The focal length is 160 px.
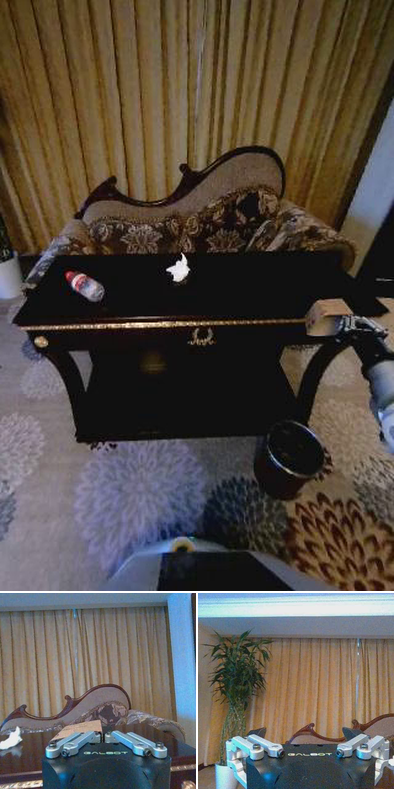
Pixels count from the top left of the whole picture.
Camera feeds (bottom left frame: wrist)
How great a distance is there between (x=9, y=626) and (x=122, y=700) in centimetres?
208.7

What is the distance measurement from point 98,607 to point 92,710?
68.50 inches

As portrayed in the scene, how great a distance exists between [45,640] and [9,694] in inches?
39.84

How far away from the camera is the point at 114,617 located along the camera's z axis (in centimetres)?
267.8

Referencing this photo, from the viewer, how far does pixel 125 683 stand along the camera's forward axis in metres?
2.68

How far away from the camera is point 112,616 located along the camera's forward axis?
8.788 feet

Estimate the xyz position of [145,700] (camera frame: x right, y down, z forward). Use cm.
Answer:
(81.0, 17.1, 274.8)

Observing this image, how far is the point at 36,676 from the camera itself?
248.7cm

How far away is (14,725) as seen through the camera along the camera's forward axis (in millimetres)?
1874

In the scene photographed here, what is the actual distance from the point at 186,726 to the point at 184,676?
0.65 metres

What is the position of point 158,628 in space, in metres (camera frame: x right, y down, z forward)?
(1.041, -1.070, 2.771)

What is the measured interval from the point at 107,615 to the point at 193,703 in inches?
73.39

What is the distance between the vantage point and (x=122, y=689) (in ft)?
6.98

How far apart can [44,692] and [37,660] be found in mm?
530

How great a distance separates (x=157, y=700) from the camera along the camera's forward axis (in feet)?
9.05

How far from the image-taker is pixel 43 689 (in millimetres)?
2506

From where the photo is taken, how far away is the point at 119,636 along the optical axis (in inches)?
105.63

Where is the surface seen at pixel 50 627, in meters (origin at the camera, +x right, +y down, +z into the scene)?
(-0.753, -1.010, 2.530)
